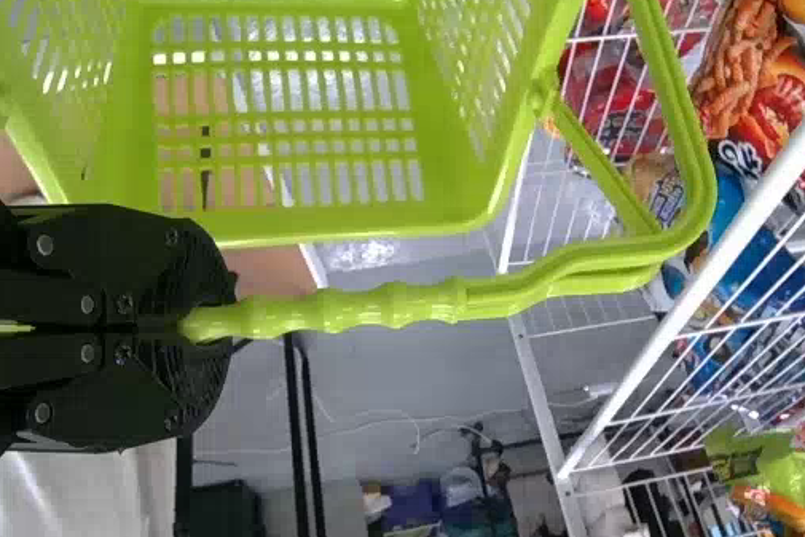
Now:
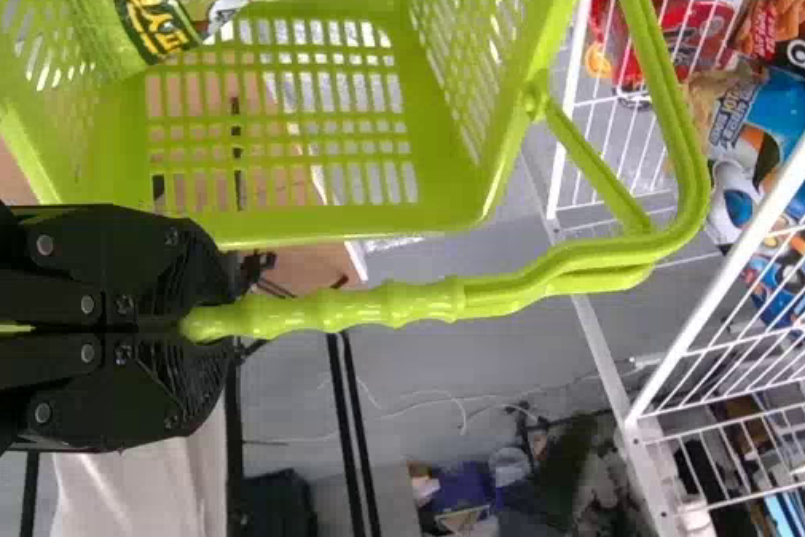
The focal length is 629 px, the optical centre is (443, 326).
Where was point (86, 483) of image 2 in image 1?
[25, 499]
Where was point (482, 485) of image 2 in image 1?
[432, 504]
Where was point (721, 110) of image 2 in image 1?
[659, 193]
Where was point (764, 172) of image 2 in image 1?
[694, 255]
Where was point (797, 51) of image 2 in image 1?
[727, 150]
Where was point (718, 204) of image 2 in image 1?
[656, 275]
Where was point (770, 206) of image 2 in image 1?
[677, 316]
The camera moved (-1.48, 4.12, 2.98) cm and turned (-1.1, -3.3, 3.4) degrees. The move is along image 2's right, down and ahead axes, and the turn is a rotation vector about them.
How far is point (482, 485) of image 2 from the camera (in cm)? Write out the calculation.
Match in image 1: (432, 504)
Lens distortion: small
With the camera's turn undone = (432, 504) rotated by (1.1, 3.3, -3.4) degrees = (478, 490)
Parallax in y = 490 − 485 = 5 px, too small to triangulate
Depth ≈ 399.7 cm
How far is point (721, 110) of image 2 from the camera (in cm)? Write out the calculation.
Match in image 1: (659, 193)
Lens distortion: small
With the camera's turn undone = (659, 193) rotated by (1.1, 3.3, -3.4) degrees = (692, 163)
Parallax in y = 163 − 110 = 53 px
Pixels from centre = 163 − 326 = -163 px
Depth = (focal length × move down − pixels from centre × move ahead) ÷ parallax = (629 × 4.12 − (-163) × 2.98) ÷ 53 = (2591.48 − (-485.74)) ÷ 53 = 3077.22 ÷ 53 = 58.1 cm
